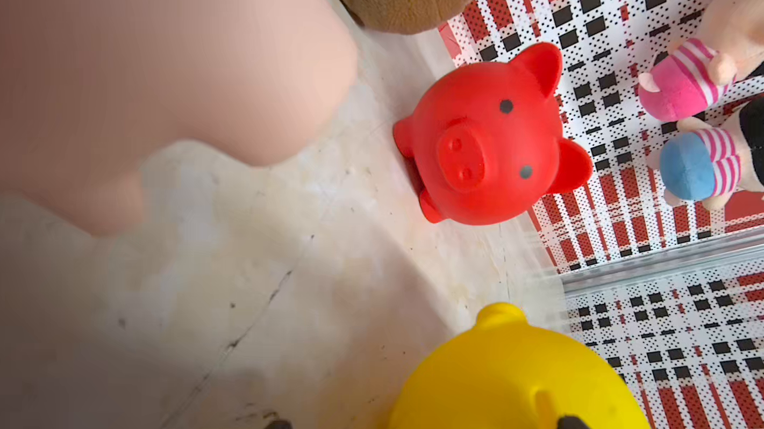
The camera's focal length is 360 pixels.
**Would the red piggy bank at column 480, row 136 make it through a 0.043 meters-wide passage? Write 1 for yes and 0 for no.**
0

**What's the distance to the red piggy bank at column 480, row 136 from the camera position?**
Roughly 205 millimeters.

